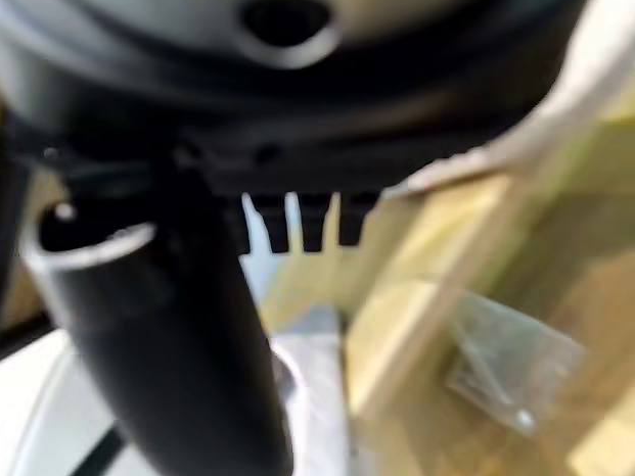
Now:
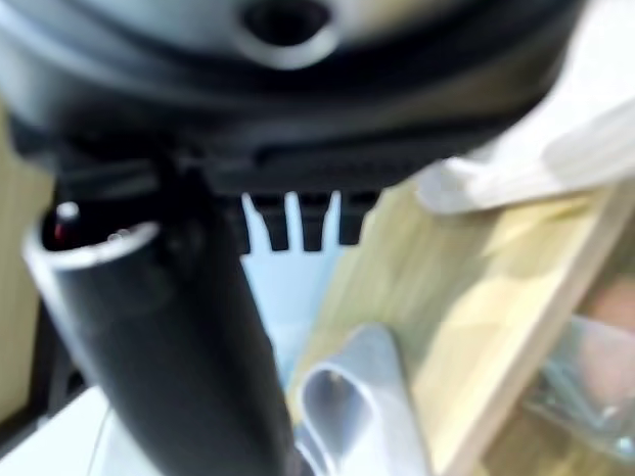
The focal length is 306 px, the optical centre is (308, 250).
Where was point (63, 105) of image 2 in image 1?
on the gripper
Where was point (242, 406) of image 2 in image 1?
on the gripper
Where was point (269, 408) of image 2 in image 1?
on the gripper
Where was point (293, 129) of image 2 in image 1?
on the gripper
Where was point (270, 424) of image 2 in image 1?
on the gripper
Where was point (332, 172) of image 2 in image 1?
on the gripper
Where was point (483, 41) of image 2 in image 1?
on the gripper
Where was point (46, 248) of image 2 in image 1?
on the gripper
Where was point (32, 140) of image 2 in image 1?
on the gripper
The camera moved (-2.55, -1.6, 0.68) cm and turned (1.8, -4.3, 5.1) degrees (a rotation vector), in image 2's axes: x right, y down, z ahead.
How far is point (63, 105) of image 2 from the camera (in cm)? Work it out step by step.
In image 1: it moves with the camera, so can't triangulate
Depth by eye ≈ 4.6 cm
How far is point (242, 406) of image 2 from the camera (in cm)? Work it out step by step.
In image 1: it moves with the camera, so can't triangulate
Depth by eye ≈ 7.3 cm
